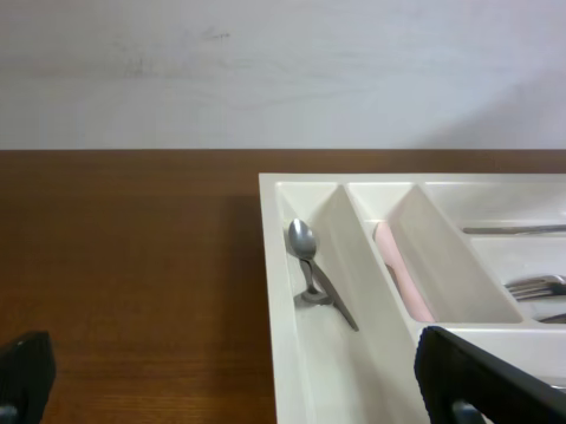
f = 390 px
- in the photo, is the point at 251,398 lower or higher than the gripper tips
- lower
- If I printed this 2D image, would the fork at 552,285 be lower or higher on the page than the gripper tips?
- higher
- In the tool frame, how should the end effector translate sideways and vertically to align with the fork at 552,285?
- right 273 mm and down 128 mm
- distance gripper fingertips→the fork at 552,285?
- 361 mm
